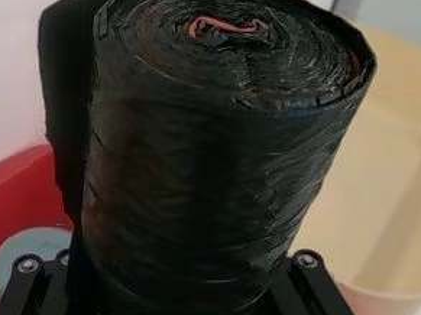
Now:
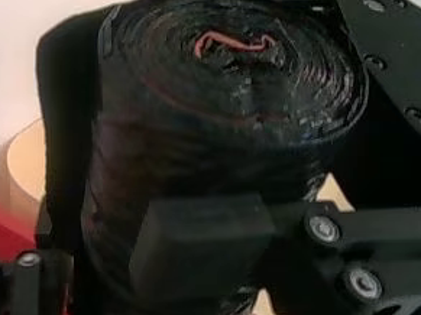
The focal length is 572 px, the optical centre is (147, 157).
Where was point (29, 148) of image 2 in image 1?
hidden
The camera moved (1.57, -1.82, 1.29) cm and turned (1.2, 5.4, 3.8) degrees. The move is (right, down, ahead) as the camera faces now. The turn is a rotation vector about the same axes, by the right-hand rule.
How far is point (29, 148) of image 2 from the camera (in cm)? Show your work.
Same point in image 1: hidden, so can't triangulate
Depth by eye ≈ 39.5 cm
